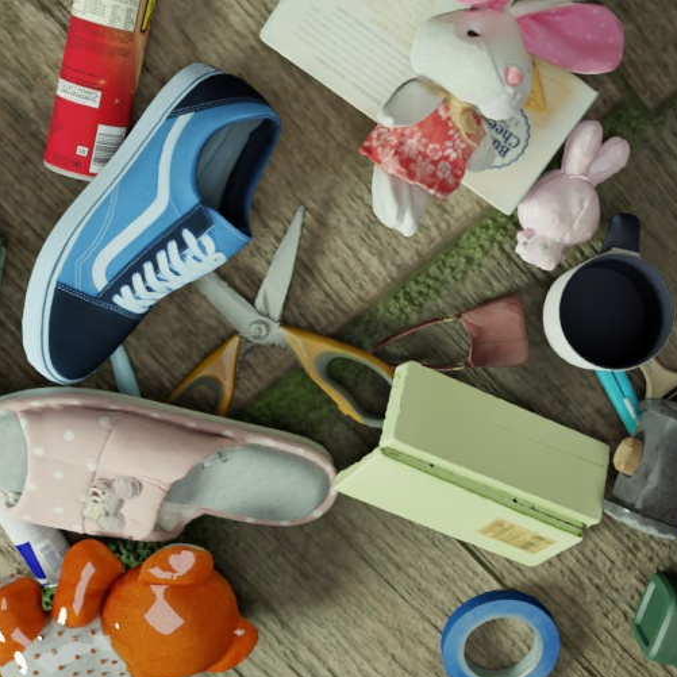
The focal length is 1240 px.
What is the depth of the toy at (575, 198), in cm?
87.9
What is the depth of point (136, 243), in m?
0.77
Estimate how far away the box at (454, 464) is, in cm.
91.3
